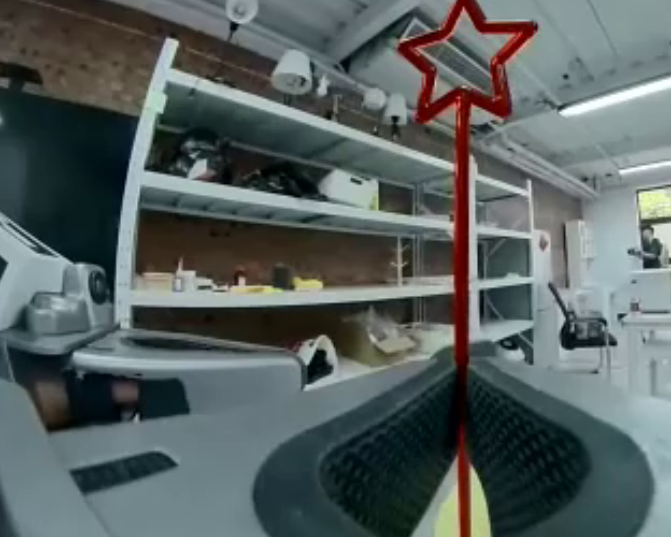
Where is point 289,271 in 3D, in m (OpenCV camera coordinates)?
(-0.243, 0.019, 1.820)

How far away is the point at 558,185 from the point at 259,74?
5.198 metres

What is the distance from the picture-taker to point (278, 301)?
162.6cm

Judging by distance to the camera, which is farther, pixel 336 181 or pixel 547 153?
pixel 547 153

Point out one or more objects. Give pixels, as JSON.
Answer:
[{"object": "red star stick", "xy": [465, 54]}]

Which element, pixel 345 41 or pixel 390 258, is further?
pixel 390 258

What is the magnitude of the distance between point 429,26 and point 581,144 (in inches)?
141.64

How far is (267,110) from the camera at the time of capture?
61.51 inches

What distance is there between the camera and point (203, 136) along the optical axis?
5.030 feet

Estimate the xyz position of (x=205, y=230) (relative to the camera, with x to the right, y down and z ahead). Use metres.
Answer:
(-0.811, -0.209, 2.113)

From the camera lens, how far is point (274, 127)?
5.904 ft

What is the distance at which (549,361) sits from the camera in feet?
10.376

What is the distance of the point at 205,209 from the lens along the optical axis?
2018 millimetres

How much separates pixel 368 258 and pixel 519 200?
1819 millimetres

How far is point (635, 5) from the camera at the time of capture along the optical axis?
114.5cm

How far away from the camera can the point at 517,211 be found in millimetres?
3088

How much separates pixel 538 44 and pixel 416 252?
2.203 m

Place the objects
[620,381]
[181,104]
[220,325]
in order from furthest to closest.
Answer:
[620,381]
[220,325]
[181,104]
